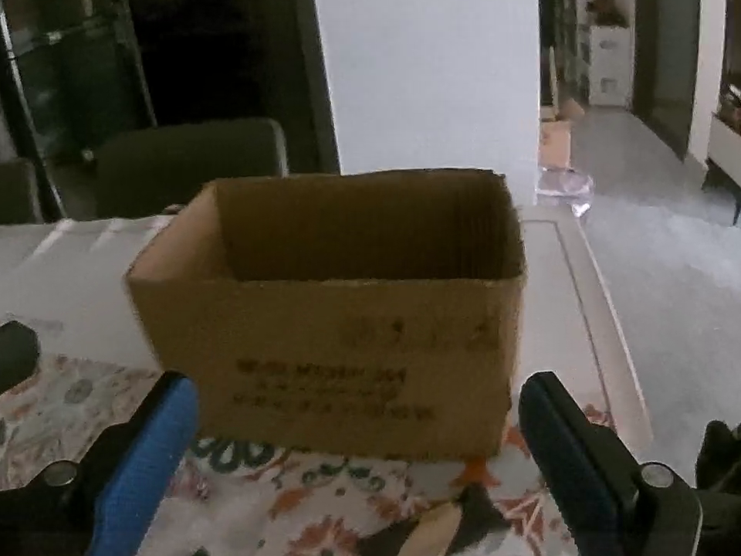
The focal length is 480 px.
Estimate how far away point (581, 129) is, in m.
2.700
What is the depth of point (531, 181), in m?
1.372
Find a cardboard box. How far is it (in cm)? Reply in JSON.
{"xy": [332, 315], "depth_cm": 24.1}
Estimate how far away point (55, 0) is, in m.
1.333
